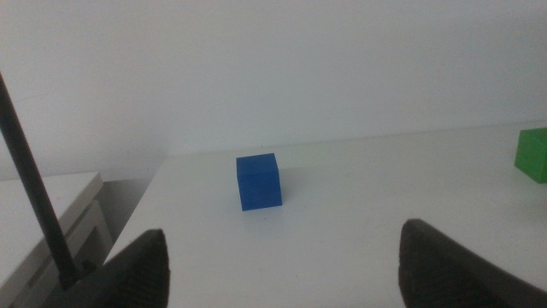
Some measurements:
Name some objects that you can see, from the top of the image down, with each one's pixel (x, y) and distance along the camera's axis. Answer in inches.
- black pole: [11, 129]; 15.2 in
- green cube: [531, 159]; 19.2 in
- blue cube: [257, 176]; 18.4 in
- white cabinet: [28, 273]; 17.2 in

